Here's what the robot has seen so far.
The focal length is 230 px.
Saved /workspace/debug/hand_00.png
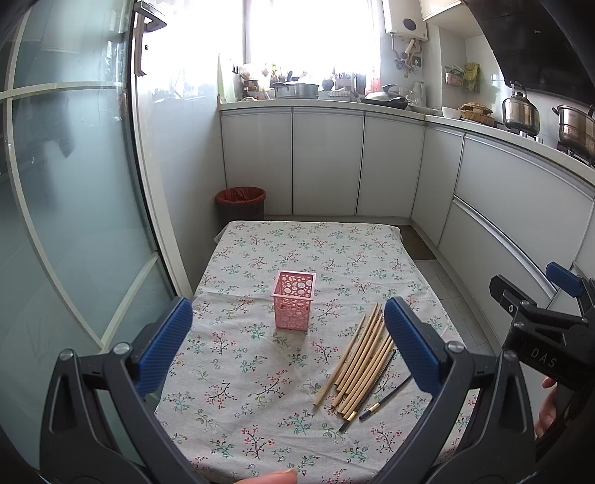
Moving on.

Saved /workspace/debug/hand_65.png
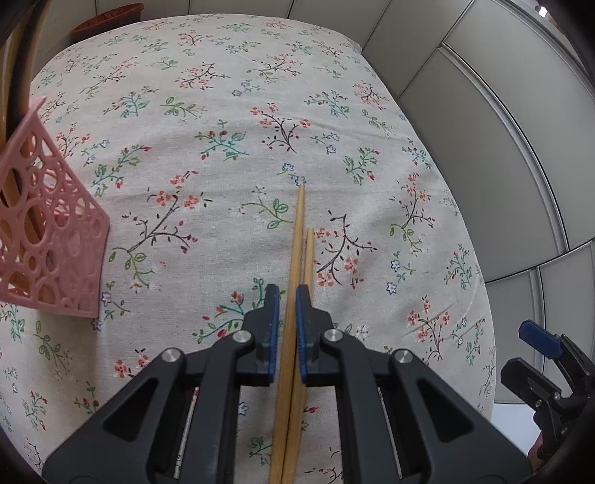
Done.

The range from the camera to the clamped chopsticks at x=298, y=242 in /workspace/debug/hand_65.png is 0.143 metres.
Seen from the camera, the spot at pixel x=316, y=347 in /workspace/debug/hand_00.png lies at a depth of 0.400 metres.
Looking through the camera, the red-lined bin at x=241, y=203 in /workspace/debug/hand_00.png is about 1.051 metres away.
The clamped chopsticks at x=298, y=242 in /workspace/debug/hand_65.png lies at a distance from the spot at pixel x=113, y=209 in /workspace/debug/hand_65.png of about 0.126 metres.
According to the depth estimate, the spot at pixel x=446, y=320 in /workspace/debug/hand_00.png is 0.415 metres from the camera.
